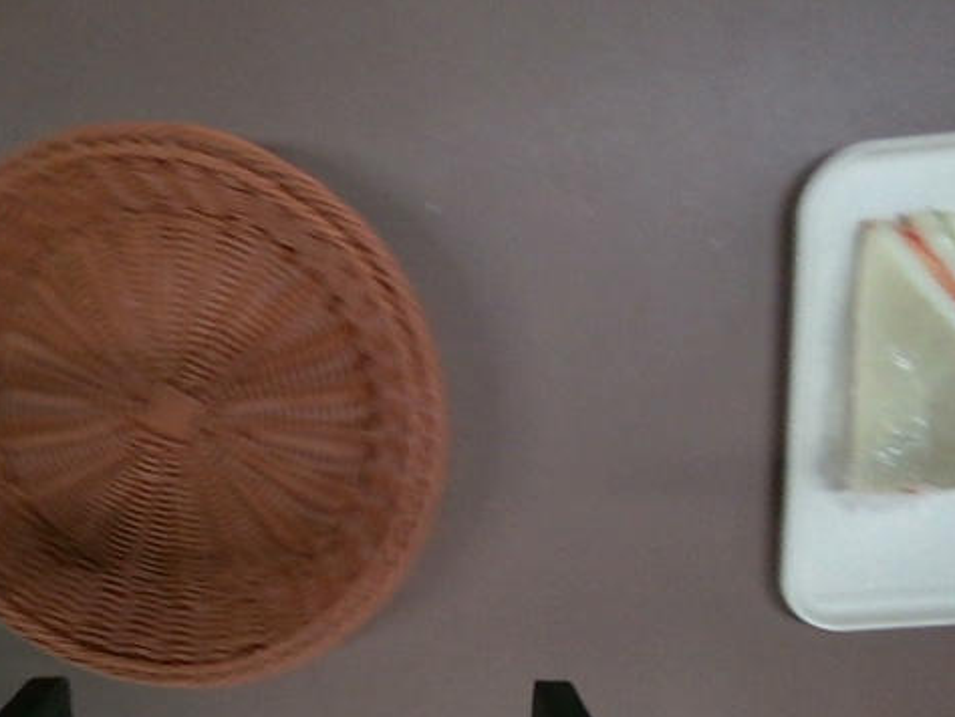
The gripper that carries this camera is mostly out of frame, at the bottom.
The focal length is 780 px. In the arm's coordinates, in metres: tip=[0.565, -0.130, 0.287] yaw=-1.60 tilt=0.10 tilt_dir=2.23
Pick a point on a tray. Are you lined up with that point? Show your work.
Tray: pixel (885, 562)
Spot straight below the gripper: (377, 428)
Error right in the picture ≈ 0.288 m
Error up in the picture ≈ -0.085 m
Picture right, in the arm's axes = (cos(yaw), sin(yaw)) = (cos(-1.60), sin(-1.60)) = (-0.029, -1.000)
Picture up, in the arm's axes = (-sin(yaw), cos(yaw)) = (1.000, -0.029)
Move = error right × picture right + error up × picture up = 0.288 × (-0.029, -1.000) + (-0.085) × (1.000, -0.029) = (-0.093, -0.286) m
Target = tip + move = (0.565, -0.130) + (-0.093, -0.286) = (0.472, -0.416) m
Length of the move = √((-0.093)² + (-0.286)²) = 0.301 m
Lined up (within 0.02 m)? 0.301 ≥ 0.02, so no
